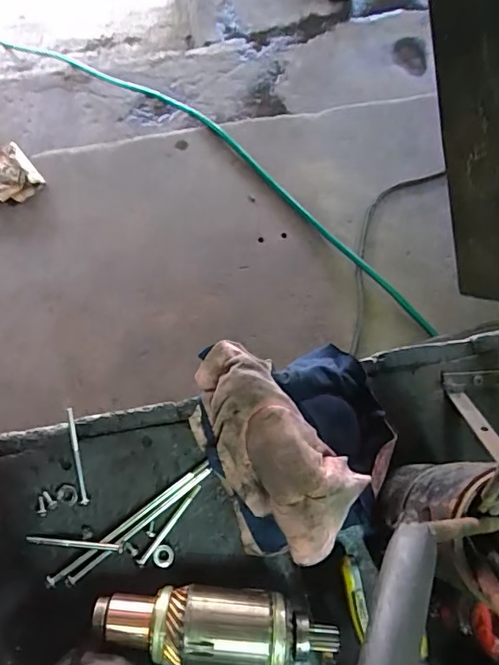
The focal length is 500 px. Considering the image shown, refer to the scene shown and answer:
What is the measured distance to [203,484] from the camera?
42.5 centimetres

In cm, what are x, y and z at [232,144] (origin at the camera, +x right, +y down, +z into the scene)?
(-5.1, -54.1, 147.4)

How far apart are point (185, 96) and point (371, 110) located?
25.99 inches

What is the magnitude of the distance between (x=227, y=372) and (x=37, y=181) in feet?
3.947

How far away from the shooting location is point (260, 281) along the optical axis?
1.384 meters

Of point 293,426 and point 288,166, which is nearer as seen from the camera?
point 293,426

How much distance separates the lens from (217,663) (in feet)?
1.151

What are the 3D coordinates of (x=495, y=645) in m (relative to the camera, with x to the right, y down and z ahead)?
(0.178, 0.227, 0.364)

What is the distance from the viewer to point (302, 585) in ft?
1.378

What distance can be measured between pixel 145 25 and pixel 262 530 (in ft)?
7.825

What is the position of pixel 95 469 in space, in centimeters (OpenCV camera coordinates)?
(-13.3, 11.9, 42.1)

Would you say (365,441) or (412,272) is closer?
(365,441)

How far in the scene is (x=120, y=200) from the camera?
138.0 centimetres

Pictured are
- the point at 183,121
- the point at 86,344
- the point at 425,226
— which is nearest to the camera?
the point at 86,344

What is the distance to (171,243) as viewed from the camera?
54.66 inches

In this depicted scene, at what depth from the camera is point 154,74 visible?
1.766 metres

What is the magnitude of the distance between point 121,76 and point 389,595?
200.2 cm

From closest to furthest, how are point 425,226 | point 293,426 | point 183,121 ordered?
point 293,426, point 425,226, point 183,121

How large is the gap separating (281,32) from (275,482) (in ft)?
6.376

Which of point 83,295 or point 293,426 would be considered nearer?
point 293,426

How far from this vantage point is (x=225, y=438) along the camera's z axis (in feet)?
1.375

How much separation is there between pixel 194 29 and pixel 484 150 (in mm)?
2109

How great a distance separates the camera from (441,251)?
1.445 metres
